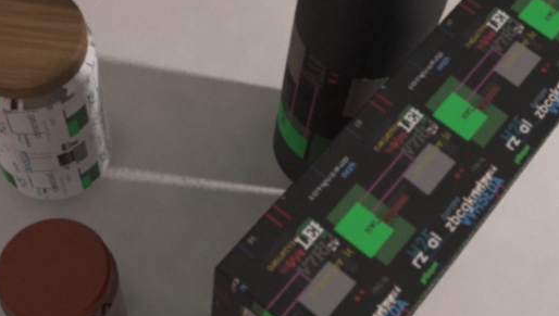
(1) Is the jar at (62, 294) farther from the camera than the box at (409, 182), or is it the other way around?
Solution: The jar is the farther one.
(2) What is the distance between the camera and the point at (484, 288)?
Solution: Around 591 mm.
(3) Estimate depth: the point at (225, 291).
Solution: It's roughly 292 mm from the lens.
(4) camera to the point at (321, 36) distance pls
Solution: It's 461 mm away.
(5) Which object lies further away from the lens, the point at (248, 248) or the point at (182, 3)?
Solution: Farther: the point at (182, 3)
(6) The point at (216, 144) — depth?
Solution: 621 mm from the camera.
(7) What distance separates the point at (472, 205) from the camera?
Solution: Estimated at 298 mm.
